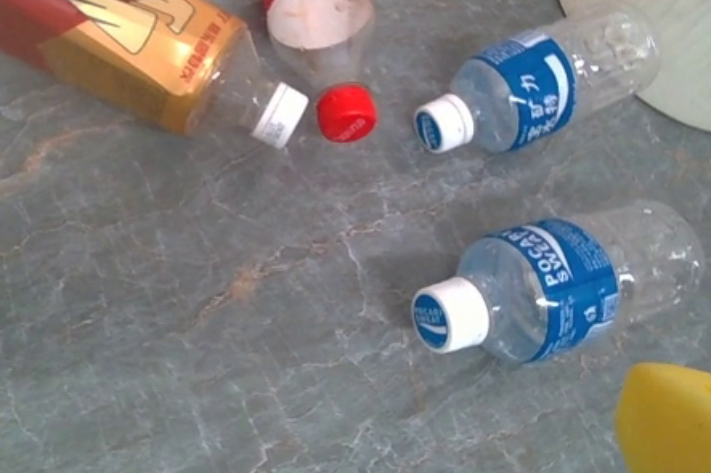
Seen from the wrist camera, the white cap located at (448, 310) is offset from the fingertips by 2.5in to the right.
